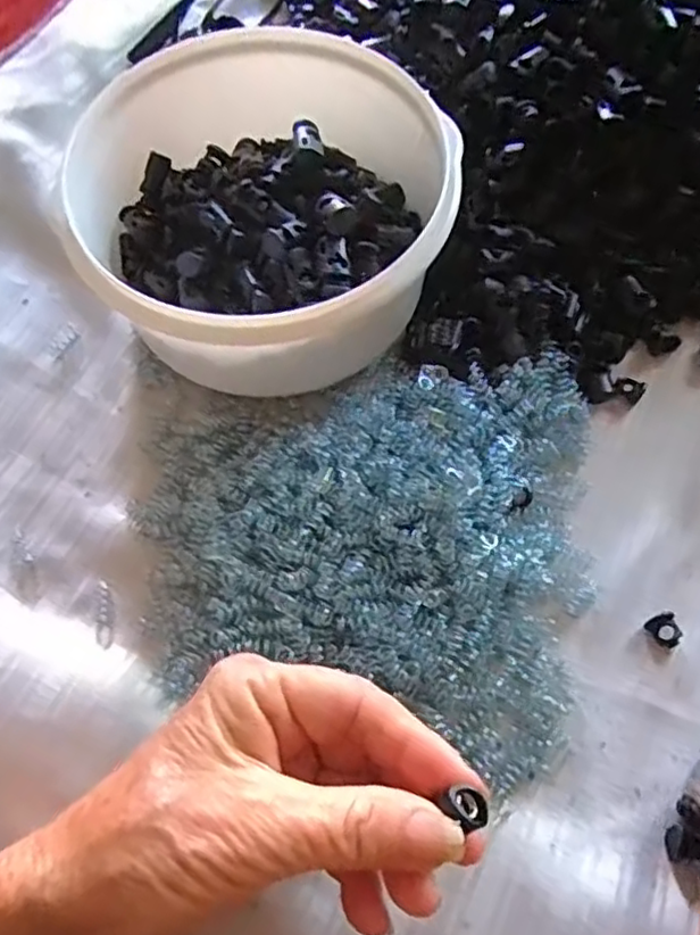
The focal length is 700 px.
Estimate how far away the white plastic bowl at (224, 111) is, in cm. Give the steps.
Edges: (51, 211), (459, 211)
Real span ≈ 18.4 cm
Span in pixels = 459 − 51 = 408 px
Distance from the camera = focal length × real span / span in pixels = 700 × 18.4 / 408 = 31.6 cm
